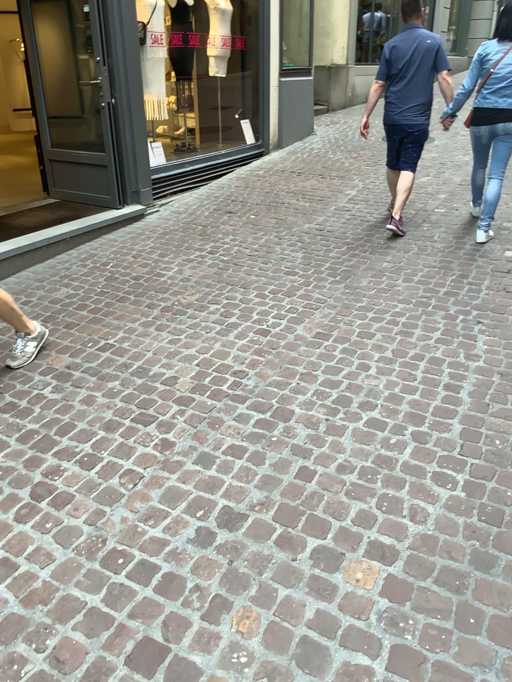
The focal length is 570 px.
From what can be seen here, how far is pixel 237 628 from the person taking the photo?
166cm

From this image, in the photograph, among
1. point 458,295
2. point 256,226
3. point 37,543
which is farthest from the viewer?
point 256,226

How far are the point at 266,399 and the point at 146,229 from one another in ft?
9.14

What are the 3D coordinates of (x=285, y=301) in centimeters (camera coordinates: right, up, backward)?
(19, 21, -361)

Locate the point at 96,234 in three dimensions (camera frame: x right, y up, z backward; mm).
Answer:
(-1363, 851, -4859)

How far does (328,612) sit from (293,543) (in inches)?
11.0

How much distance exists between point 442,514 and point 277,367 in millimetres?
1171

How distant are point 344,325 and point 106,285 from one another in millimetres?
1698

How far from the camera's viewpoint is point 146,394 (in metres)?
2.77

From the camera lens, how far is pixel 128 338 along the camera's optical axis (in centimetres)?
326

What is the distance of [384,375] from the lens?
2.81 m

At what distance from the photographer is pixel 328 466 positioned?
7.41 feet

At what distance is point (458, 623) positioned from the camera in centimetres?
164

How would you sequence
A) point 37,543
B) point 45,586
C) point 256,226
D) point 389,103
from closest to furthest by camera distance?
point 45,586, point 37,543, point 389,103, point 256,226

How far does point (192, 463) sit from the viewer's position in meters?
2.32

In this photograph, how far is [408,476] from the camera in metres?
2.18

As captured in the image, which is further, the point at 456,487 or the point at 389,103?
the point at 389,103

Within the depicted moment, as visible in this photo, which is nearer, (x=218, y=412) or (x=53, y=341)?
(x=218, y=412)

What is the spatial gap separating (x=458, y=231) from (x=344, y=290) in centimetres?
151

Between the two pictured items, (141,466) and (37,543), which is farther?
(141,466)

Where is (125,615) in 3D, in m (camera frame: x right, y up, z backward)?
(-0.39, -0.85, -1.71)

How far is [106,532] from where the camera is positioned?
2.02m

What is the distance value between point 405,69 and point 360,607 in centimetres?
391
